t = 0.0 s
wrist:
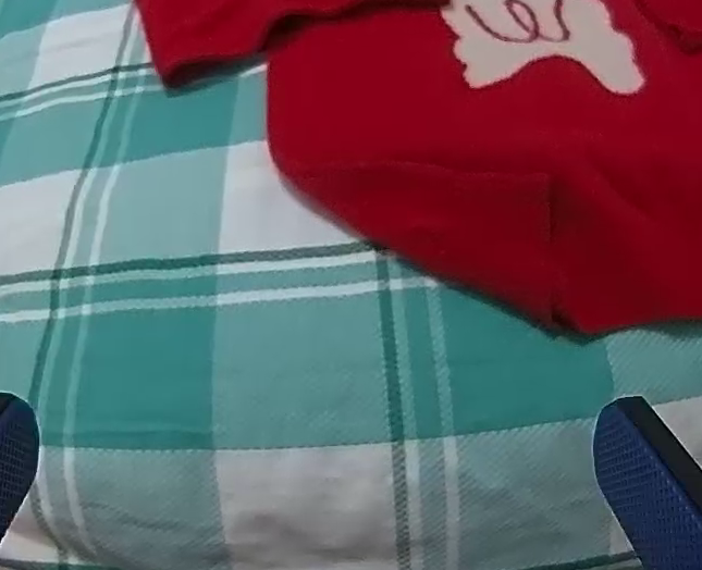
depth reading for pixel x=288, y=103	14.1 inches
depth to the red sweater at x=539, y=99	13.2 inches
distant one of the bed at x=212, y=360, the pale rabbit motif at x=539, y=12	the pale rabbit motif
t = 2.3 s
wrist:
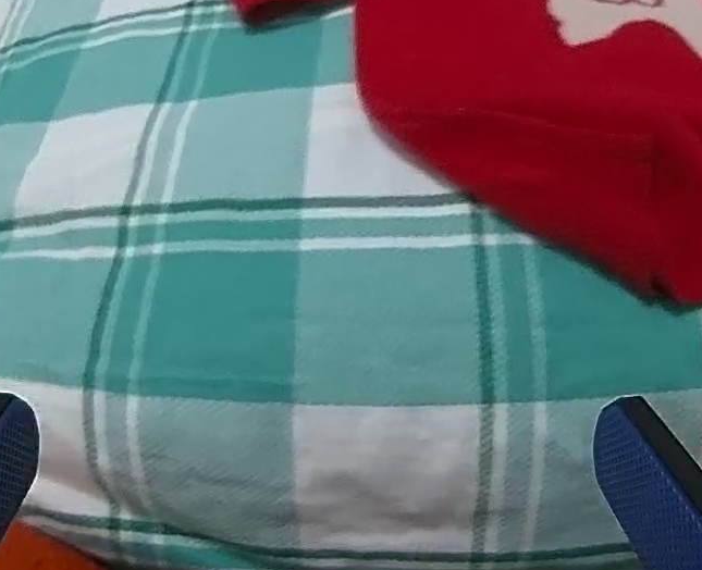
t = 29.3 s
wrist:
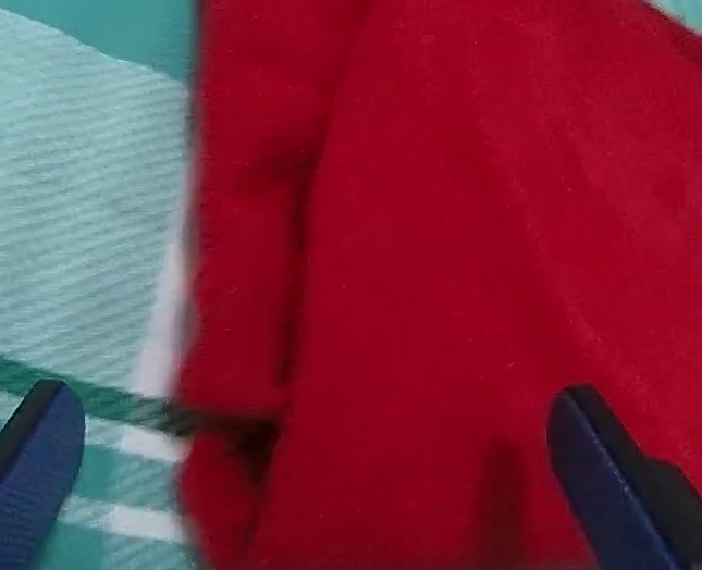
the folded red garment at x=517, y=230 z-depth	6.2 inches
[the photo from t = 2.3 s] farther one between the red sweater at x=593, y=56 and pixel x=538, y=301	the red sweater at x=593, y=56
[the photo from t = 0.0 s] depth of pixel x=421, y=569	10.7 inches
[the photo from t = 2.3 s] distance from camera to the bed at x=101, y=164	13.0 inches
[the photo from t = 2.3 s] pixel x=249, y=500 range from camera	10.5 inches
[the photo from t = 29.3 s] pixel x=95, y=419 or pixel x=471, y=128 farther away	pixel x=471, y=128
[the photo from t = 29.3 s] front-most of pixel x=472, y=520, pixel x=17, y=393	pixel x=17, y=393
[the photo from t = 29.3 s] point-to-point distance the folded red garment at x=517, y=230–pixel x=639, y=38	6.0 inches
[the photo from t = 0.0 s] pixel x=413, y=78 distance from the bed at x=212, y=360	7.4 inches
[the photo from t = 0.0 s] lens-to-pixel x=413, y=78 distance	14.0 inches
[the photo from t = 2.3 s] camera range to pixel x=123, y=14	15.7 inches
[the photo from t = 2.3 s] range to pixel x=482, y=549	10.4 inches
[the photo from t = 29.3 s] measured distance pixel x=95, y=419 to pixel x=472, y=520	2.9 inches
